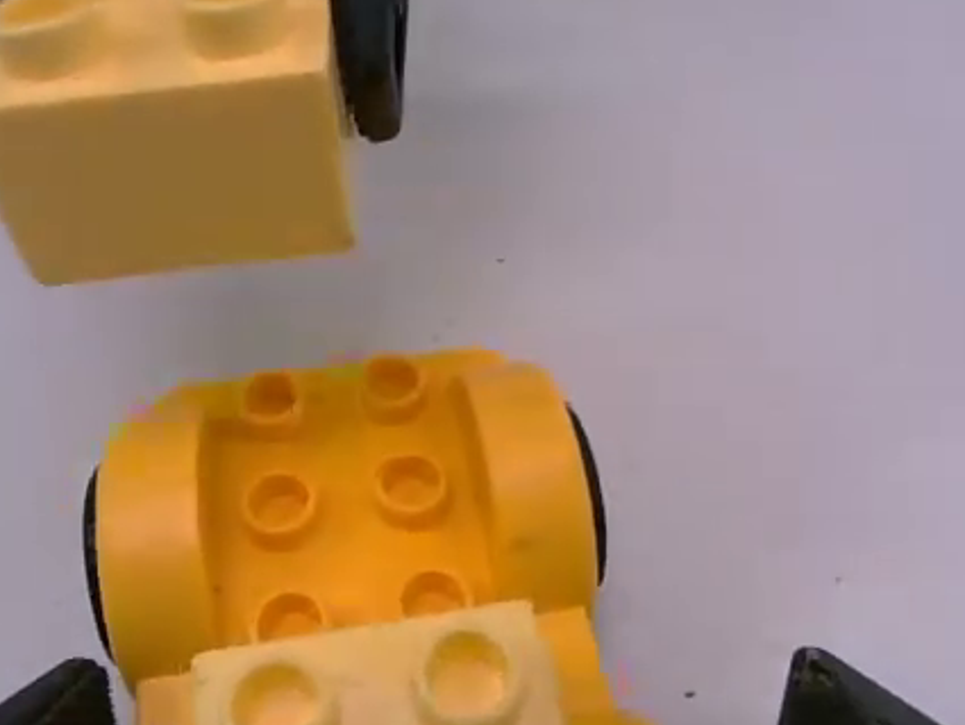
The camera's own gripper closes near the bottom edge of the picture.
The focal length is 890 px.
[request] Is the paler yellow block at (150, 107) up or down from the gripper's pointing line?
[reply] Go up.
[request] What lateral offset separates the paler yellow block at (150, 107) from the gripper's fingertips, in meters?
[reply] I'd say 0.025 meters to the left.
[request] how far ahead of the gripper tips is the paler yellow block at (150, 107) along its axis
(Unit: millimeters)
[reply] 6 millimeters along the approach axis.
